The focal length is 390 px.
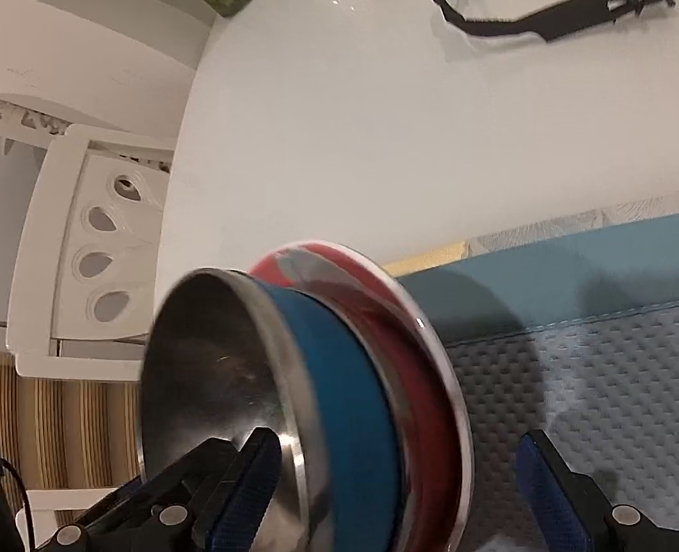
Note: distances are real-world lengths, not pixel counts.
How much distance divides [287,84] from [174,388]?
261mm

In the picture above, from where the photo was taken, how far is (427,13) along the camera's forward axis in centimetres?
22.4

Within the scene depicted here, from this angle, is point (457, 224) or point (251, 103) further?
point (251, 103)

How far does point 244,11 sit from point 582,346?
0.581 m

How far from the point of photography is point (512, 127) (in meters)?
0.166

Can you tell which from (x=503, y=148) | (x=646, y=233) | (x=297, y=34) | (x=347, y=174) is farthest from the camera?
(x=297, y=34)

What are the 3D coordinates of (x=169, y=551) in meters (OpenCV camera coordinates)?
(-0.035, 0.051, 0.057)

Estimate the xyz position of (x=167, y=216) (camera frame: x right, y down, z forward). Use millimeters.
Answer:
(-186, -68, 392)

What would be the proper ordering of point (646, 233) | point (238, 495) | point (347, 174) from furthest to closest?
point (347, 174), point (646, 233), point (238, 495)

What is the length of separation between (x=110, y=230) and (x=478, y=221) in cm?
44.8

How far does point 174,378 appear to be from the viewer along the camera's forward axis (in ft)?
0.486

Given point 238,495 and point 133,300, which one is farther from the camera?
point 133,300

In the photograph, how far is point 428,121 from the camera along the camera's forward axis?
199 mm

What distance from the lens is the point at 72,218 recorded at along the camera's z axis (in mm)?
405

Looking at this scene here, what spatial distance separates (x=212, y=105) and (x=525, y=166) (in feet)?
1.186

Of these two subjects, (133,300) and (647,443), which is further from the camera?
(133,300)

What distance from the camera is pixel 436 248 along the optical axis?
0.175m

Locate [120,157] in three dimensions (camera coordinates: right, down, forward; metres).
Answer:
(-0.310, -0.173, 0.473)

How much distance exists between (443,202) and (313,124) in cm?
12.8

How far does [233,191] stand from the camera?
12.07 inches

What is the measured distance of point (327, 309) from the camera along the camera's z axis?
0.359 feet

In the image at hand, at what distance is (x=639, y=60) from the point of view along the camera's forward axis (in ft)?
0.420

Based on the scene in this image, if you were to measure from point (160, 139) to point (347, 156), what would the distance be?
1.320ft
